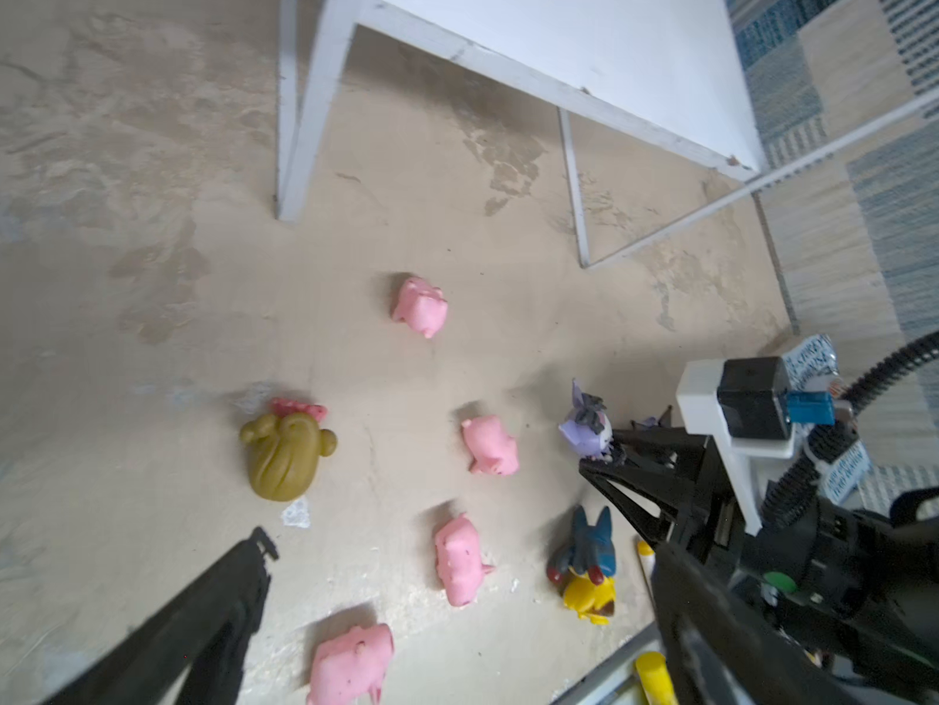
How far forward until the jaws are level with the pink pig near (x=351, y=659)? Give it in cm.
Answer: 5.7cm.
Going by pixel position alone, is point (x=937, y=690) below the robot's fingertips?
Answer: Yes.
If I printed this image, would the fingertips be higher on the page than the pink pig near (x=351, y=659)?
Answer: Yes.
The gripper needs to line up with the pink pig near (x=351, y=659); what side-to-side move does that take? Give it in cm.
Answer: 5.7cm left.
